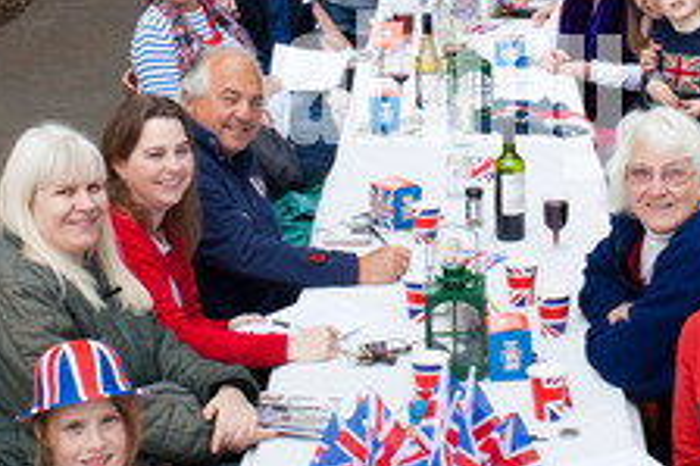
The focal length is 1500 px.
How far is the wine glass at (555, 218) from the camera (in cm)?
425.8
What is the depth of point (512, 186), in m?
4.375
